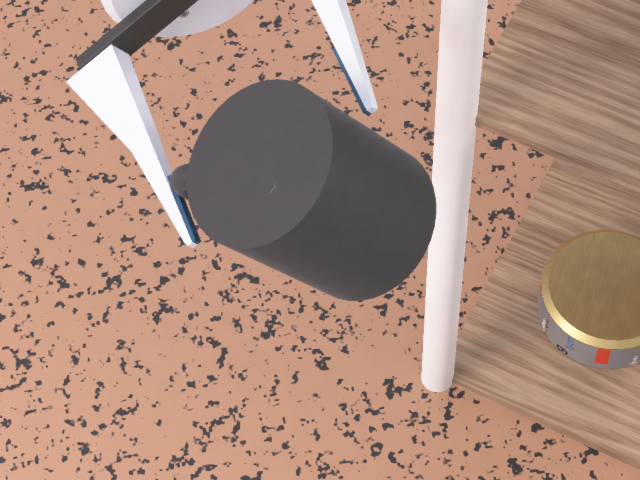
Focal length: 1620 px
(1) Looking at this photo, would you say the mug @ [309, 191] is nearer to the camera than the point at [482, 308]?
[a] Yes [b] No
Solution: a
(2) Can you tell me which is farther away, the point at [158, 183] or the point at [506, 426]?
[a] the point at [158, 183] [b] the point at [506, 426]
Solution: b
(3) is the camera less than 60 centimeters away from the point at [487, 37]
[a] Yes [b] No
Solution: b
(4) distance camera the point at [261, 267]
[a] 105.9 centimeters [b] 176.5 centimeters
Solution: a
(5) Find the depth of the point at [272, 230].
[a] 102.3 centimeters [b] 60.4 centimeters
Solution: b
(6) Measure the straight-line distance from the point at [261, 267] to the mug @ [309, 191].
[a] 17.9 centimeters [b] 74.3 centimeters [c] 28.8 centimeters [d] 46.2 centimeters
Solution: d
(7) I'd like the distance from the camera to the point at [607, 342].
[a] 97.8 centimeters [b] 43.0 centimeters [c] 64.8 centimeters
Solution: a
